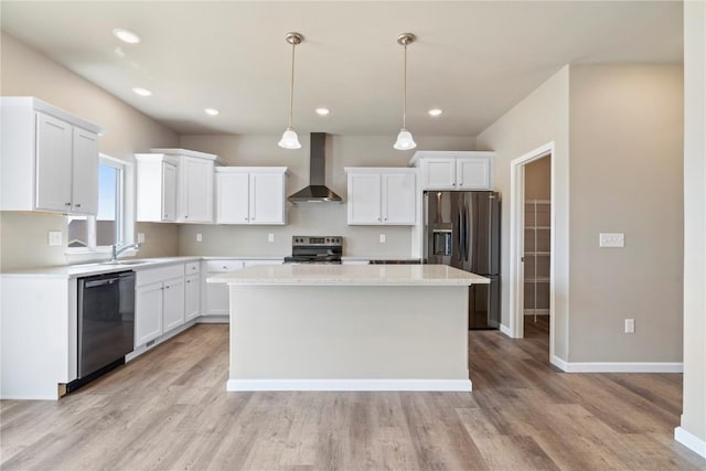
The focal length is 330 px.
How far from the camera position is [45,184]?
97.9 inches

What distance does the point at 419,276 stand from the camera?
2416 mm

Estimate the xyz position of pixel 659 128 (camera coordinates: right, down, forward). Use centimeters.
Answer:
(267, -93, 289)

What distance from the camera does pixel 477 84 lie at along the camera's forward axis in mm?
3326

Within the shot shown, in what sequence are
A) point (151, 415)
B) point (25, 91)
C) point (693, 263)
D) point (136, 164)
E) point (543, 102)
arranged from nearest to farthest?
point (693, 263) → point (151, 415) → point (25, 91) → point (543, 102) → point (136, 164)

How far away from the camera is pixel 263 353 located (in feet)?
8.50

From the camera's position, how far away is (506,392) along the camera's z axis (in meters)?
2.54

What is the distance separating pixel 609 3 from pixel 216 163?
4531 mm

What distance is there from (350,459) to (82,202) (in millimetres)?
2943

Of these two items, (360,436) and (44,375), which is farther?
(44,375)

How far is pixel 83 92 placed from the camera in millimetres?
3238

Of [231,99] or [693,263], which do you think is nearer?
[693,263]

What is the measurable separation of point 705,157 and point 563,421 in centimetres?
176

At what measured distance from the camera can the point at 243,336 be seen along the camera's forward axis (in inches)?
102

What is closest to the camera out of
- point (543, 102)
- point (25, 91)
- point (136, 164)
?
point (25, 91)

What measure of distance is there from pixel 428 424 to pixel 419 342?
0.61 metres

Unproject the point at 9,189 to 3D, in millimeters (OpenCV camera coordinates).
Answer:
(-2491, -336, 2400)

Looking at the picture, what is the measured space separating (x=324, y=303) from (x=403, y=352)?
72 centimetres

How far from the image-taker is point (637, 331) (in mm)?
2932

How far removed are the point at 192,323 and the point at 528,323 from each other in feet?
15.1

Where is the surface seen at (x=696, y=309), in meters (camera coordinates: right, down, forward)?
(1.93, 0.42, 1.86)

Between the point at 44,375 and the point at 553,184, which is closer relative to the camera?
the point at 44,375

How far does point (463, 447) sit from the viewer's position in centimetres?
187
